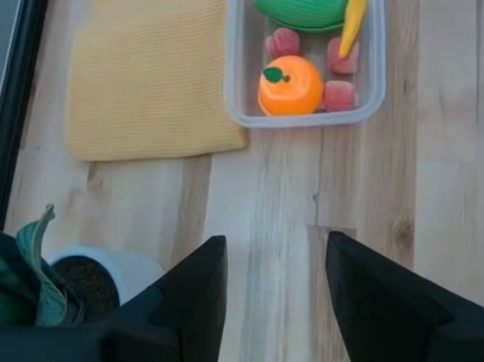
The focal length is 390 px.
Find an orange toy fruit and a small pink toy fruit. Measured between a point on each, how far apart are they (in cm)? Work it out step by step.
Orange toy fruit: at (289, 80), depth: about 30.1 cm
Small pink toy fruit: at (339, 98), depth: about 31.4 cm
Gap across the image: about 4.4 cm
Depth gap = 31.4 - 30.1 = 1.3 cm
Straight-line distance = sqrt(gap across the image^2 + depth gap^2) = sqrt(4.4^2 + 1.3^2) = 4.6 cm
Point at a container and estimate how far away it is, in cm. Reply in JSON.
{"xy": [249, 25], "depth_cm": 34.5}
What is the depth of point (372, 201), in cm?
31.5
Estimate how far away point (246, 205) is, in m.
0.342
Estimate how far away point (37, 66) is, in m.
0.438
